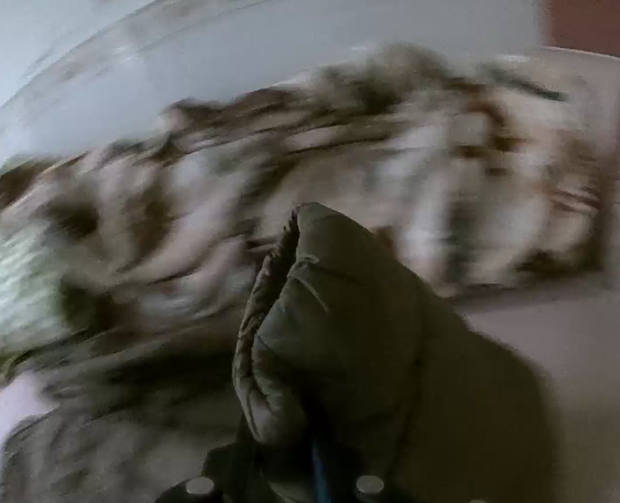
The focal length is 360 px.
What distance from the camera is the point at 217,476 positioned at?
67mm

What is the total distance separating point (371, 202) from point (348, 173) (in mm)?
54

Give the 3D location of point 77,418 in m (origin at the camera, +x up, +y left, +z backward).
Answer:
(-0.218, 0.319, -0.374)

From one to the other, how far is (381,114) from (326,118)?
9.8 cm

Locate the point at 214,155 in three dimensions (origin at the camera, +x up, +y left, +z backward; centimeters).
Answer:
(15.5, 14.4, -53.2)

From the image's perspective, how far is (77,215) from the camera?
1.657ft

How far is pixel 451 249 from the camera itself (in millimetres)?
424

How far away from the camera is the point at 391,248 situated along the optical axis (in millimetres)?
446

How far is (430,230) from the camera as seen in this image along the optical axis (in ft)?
1.392

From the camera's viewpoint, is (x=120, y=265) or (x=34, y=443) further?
(x=120, y=265)

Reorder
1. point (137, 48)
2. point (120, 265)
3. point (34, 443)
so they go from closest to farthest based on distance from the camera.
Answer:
point (34, 443) < point (120, 265) < point (137, 48)

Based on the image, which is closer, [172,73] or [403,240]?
[403,240]

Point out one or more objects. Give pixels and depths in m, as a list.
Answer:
- jacket (330,332): 0.102 m

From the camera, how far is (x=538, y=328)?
39.4cm

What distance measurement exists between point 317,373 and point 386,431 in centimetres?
3.3

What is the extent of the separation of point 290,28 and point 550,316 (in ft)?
2.168

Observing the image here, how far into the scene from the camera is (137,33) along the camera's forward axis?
595mm

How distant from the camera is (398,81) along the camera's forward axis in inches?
21.44
